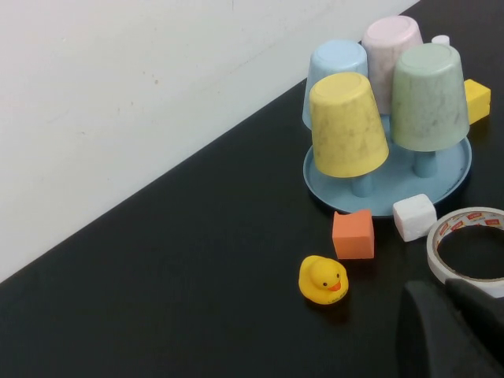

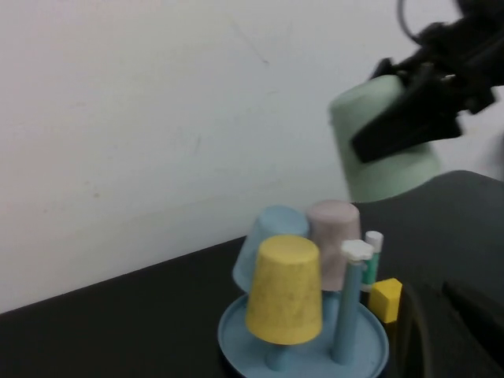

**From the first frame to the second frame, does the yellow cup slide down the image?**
yes

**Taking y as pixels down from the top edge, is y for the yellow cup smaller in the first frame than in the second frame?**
yes

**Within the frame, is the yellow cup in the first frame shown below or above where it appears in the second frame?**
above

